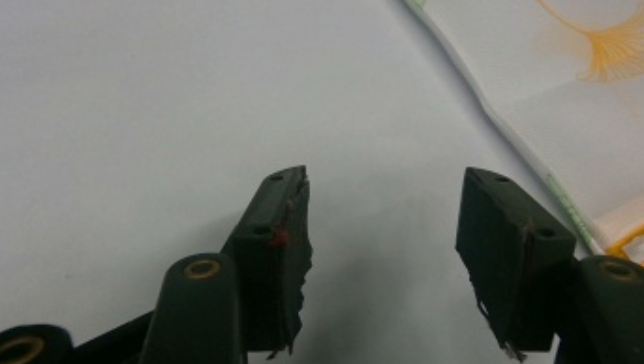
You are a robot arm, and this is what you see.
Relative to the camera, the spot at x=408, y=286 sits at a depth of 0.126 metres.
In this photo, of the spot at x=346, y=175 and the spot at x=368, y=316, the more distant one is the spot at x=346, y=175.
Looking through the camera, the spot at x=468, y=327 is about 0.120 metres away.
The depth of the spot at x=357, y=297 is 0.124 metres.
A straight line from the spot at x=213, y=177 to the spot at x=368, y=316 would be 0.070 metres long.
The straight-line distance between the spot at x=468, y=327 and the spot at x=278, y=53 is 0.128 metres.
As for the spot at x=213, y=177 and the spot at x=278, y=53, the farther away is the spot at x=278, y=53.
